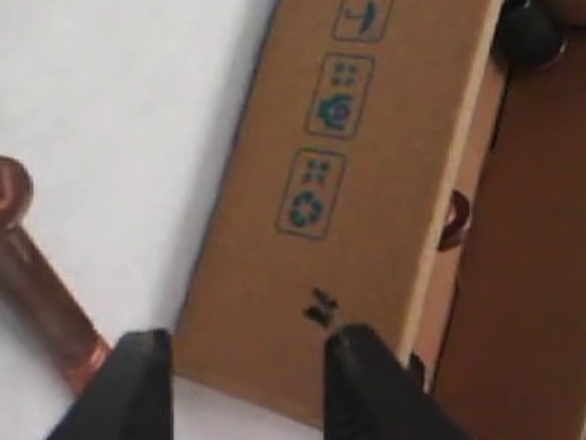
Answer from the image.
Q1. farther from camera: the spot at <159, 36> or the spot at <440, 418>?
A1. the spot at <159, 36>

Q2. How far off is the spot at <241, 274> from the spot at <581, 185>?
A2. 16.8 centimetres

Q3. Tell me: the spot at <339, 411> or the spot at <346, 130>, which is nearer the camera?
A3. the spot at <339, 411>

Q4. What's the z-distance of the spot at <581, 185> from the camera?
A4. 31.8 centimetres

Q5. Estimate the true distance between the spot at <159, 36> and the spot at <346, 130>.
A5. 4.4 centimetres

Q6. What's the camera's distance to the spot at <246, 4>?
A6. 21.1 centimetres

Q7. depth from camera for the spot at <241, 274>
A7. 19.3 centimetres

